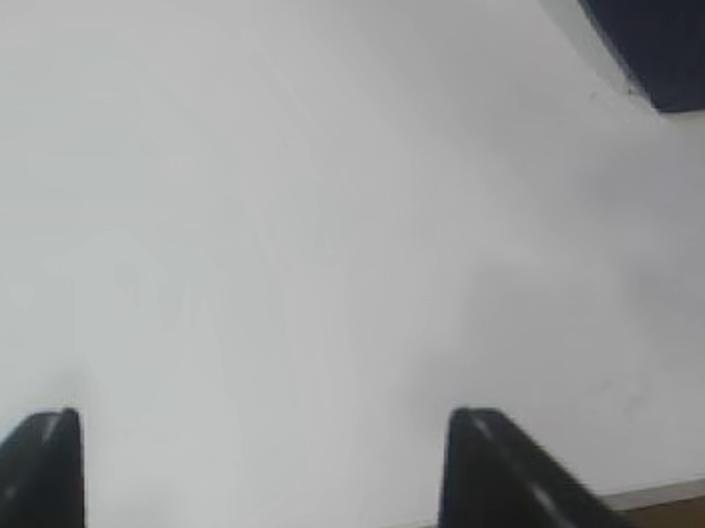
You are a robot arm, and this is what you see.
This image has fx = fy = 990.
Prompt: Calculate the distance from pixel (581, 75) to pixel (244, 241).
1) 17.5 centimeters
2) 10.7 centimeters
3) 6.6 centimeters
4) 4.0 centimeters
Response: 1

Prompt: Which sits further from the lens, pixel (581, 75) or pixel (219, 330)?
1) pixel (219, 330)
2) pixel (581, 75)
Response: 2

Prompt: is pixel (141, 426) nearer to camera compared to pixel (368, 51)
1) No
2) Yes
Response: 2

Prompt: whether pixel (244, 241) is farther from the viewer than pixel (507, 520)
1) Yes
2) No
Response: 1

